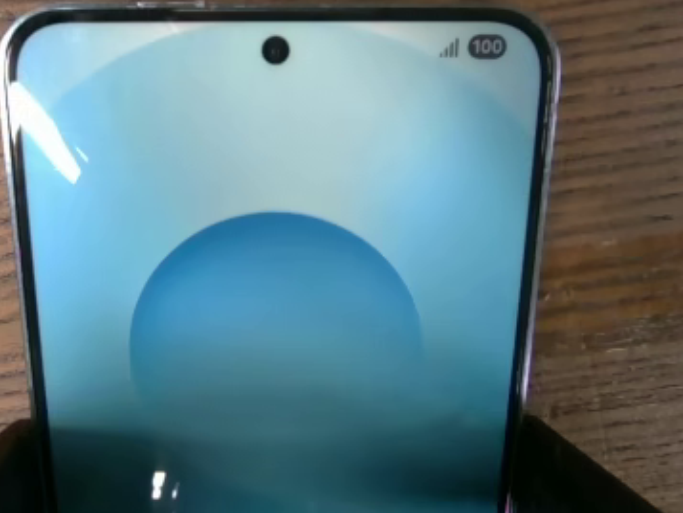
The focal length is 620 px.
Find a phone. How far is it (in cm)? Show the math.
Location: (278, 159)
Edge pixels: (22, 290), (534, 290)
Apparent size = 534 − 22 = 512 px
Real size ≈ 6.8 cm
Distance = focal length × real size / apparent size = 620 × 6.8 / 512 = 8.2 cm
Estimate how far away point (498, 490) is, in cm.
9.0
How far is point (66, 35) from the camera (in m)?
0.08
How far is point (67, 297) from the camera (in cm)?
8.1
